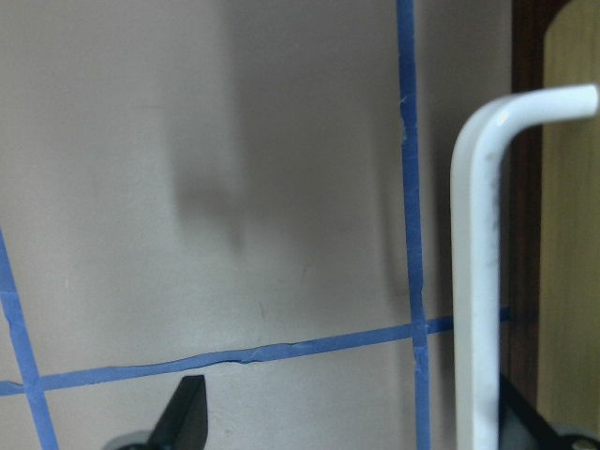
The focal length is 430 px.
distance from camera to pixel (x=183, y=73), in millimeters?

Its depth is about 234 millimeters.

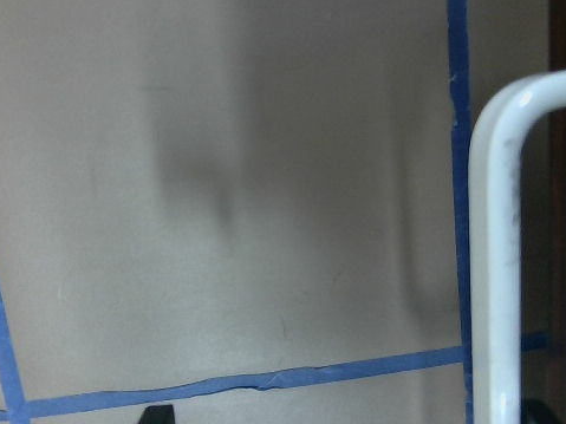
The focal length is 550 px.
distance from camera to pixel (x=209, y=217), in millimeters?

Its depth is about 273 millimeters.

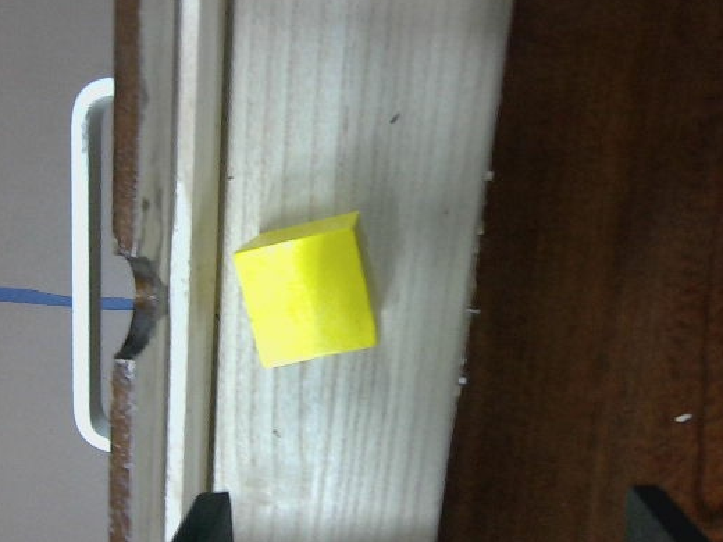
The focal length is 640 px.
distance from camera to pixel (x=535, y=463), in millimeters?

Its depth is about 230 millimeters.

